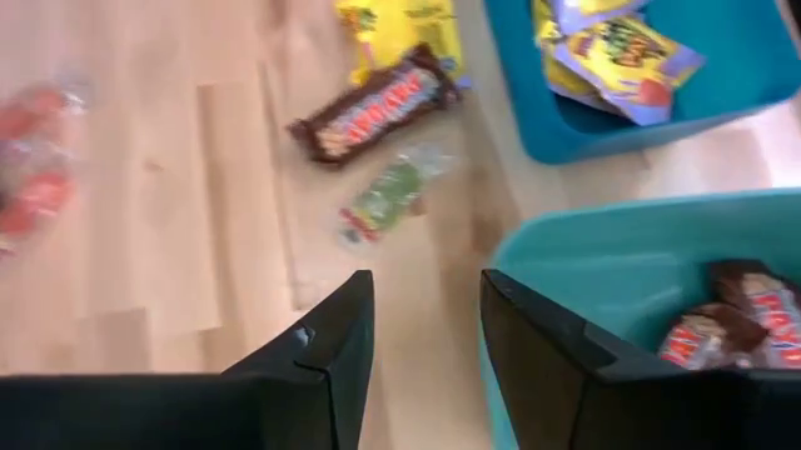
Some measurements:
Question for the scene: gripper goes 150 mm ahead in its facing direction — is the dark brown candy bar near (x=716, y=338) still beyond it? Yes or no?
no
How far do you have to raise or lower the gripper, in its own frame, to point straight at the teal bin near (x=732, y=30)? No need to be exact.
up: 77 mm
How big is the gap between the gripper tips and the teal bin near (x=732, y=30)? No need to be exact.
243 mm
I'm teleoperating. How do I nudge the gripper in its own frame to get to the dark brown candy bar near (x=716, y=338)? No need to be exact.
right: 153 mm, down: 73 mm, forward: 79 mm
